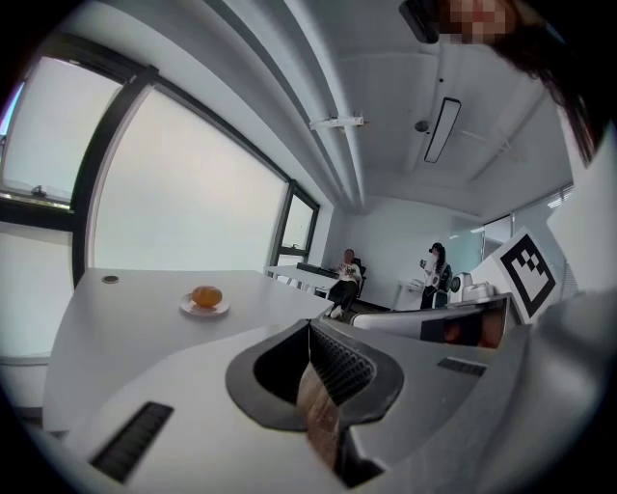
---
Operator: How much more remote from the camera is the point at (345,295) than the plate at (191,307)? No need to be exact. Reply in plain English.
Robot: The depth of the point at (345,295) exceeds that of the plate at (191,307) by 1.7 m.
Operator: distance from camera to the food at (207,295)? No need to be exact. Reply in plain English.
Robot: The range from the camera to the food at (207,295) is 0.4 m.
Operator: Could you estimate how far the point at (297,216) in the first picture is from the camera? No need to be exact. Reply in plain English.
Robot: The z-distance from the camera to the point at (297,216) in the first picture is 2.1 m.
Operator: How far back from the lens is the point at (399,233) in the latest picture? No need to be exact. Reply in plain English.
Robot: The depth of the point at (399,233) in the latest picture is 2.8 m.
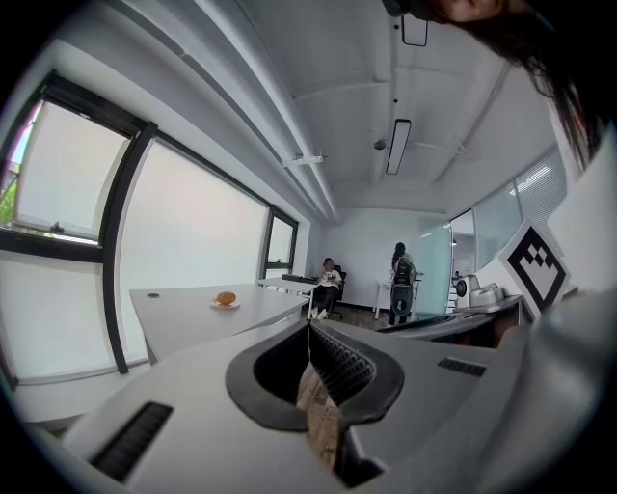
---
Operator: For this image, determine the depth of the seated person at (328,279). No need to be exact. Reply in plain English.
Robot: The seated person at (328,279) is at a depth of 2.8 m.
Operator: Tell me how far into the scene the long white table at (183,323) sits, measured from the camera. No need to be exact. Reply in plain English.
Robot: From the lens, the long white table at (183,323) is about 0.4 m away.
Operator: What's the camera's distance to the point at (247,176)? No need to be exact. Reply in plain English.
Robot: The point at (247,176) appears at a camera distance of 1.3 m.
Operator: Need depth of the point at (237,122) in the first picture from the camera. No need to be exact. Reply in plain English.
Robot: The point at (237,122) in the first picture sits 0.8 m from the camera.
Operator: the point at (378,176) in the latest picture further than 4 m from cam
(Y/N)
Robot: N
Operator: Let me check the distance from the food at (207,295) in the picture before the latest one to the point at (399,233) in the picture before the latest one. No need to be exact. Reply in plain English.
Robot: The food at (207,295) in the picture before the latest one and the point at (399,233) in the picture before the latest one are 3.4 m apart.
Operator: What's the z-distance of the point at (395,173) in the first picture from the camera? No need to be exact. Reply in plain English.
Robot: Judging by eye, the point at (395,173) in the first picture is 3.0 m from the camera.
